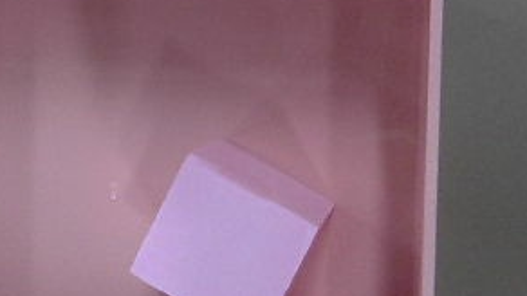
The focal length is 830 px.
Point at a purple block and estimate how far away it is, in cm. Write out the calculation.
Pixel: (231, 235)
Endpoints: (163, 204), (295, 274)
Apparent size = √((295 - 163)² + (274 - 204)²) = 149 px
Real size ≈ 6.4 cm
Distance = focal length × real size / apparent size = 830 × 6.4 / 149 = 35.7 cm
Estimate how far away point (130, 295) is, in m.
0.436
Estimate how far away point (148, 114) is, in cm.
43.2
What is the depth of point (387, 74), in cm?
39.5
